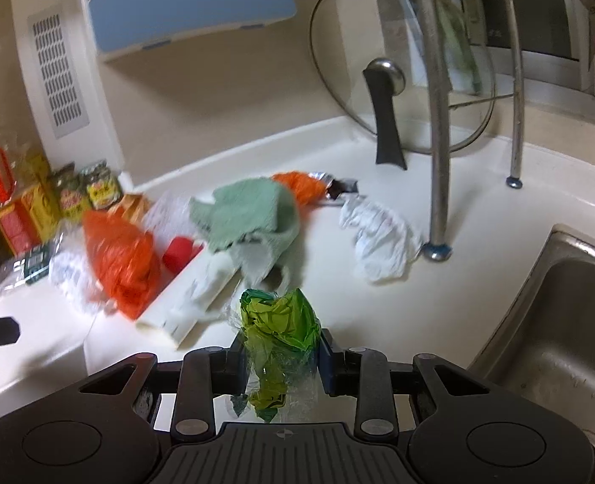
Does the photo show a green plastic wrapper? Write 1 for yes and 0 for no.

1

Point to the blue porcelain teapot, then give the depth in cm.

I don't see any blue porcelain teapot in this image.

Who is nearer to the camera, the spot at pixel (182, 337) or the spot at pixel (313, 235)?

That's the spot at pixel (182, 337).

